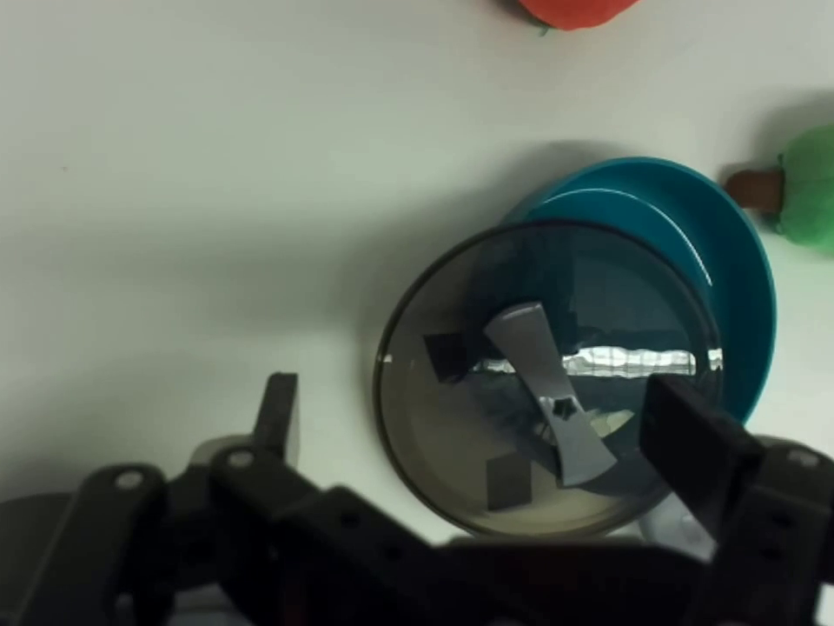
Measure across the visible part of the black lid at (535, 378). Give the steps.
True size ≈ 11.0 cm
Edges: (375, 378), (720, 378)
Size in pixels = 720 − 375 = 345 px
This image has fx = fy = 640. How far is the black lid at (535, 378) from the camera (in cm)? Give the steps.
Depth = focal length × true size / size in pixels = 640 × 11.0 / 345 = 20.4 cm
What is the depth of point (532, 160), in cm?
22.7
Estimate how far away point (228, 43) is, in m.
0.199
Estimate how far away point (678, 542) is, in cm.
22.3
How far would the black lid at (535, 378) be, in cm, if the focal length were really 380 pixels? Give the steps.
Depth = focal length × true size / size in pixels = 380 × 11.0 / 345 = 12.1 cm
